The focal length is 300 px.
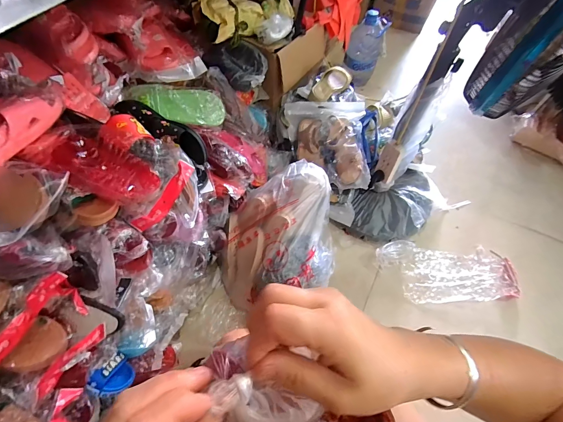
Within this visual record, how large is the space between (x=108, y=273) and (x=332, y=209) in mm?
732

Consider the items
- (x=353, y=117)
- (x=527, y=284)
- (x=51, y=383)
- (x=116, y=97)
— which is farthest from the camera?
(x=527, y=284)

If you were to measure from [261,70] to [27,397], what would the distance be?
3.097ft

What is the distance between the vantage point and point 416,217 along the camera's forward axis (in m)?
1.03

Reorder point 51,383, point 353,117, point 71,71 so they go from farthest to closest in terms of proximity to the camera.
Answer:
point 353,117, point 71,71, point 51,383

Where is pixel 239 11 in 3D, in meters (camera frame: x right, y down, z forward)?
(-0.127, -0.598, 0.892)

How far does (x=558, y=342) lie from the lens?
0.92 meters

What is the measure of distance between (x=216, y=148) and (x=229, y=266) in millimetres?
353

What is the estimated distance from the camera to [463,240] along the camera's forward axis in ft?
3.52

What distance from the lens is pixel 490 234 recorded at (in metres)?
1.22

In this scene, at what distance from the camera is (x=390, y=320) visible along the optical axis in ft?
2.94

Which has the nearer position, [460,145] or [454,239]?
[454,239]

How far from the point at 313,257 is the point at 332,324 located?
665 millimetres

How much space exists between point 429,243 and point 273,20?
914 millimetres

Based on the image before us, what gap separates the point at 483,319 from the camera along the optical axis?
92.7 centimetres

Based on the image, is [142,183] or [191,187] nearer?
[142,183]

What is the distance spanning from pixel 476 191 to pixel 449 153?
0.19m

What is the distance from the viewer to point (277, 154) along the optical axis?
1.04 metres

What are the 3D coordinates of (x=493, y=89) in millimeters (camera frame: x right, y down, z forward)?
(353, -202, 499)

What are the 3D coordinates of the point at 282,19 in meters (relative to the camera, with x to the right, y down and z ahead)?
(0.002, -0.585, 0.911)

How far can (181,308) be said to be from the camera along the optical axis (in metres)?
0.86

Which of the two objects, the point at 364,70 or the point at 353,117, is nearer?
the point at 353,117

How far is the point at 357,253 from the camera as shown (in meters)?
1.03
